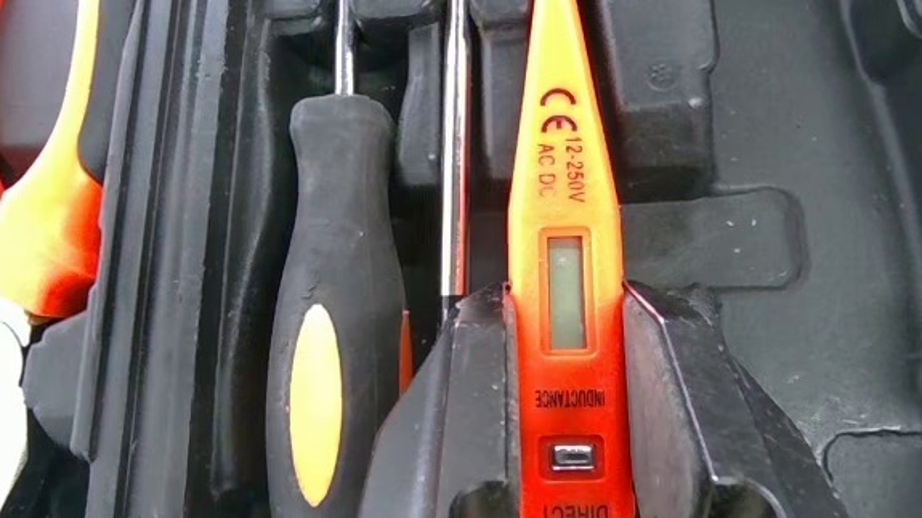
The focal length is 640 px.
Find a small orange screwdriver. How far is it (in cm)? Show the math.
Location: (562, 287)
Endpoints: (508, 257), (621, 253)
Span in the image = sqrt((621 - 508)^2 + (257 - 253)^2) = 113 px
Real span ≈ 1.7 cm
Depth = focal length * real span / span in the image = 640 * 1.7 / 113 = 9.6 cm
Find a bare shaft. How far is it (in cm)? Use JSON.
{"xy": [457, 95], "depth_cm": 11.5}
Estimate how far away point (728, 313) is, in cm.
11.8
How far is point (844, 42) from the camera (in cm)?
12.2
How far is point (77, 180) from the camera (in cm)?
11.3
